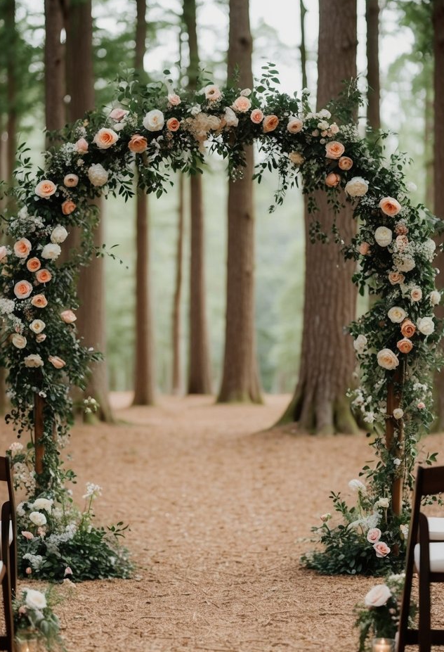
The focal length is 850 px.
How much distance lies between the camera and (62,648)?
4852 millimetres

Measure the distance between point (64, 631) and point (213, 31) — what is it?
51.2 ft

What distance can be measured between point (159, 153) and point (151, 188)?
0.29 metres

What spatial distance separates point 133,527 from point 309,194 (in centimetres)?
359

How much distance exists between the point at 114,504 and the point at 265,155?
14.0ft

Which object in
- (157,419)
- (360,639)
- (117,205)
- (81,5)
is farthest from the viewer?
(117,205)

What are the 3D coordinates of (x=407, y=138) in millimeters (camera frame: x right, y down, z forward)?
(4681, -4709, 21317)

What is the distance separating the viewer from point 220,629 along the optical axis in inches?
212

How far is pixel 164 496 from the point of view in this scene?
962 centimetres

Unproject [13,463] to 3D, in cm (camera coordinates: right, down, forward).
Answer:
(-164, 108, 674)

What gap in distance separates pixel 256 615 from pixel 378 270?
2740mm

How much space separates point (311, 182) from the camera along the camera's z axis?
6821mm

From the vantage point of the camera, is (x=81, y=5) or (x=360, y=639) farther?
(x=81, y=5)

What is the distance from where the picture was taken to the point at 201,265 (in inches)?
790

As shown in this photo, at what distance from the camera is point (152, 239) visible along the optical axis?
3141 centimetres

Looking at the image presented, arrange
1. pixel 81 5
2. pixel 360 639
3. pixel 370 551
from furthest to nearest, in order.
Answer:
pixel 81 5, pixel 370 551, pixel 360 639

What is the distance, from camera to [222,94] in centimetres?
662

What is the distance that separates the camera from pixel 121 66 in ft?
54.2

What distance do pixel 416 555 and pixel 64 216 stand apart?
380cm

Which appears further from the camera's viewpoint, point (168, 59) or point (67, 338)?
point (168, 59)

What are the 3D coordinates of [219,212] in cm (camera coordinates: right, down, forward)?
(-10, -464, 3477)

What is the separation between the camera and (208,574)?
22.3ft

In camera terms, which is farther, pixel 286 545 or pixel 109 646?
pixel 286 545
